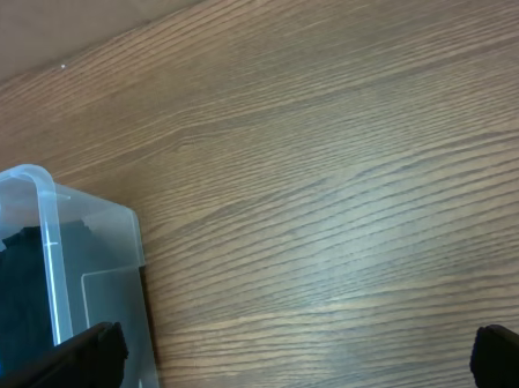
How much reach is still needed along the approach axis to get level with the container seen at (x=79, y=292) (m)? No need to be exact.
The container seen at (x=79, y=292) is 0.18 meters ahead.
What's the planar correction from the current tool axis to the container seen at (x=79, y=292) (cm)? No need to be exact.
The alignment correction needed for the container seen at (x=79, y=292) in the gripper's own frame is 19 centimeters to the left and 12 centimeters down.
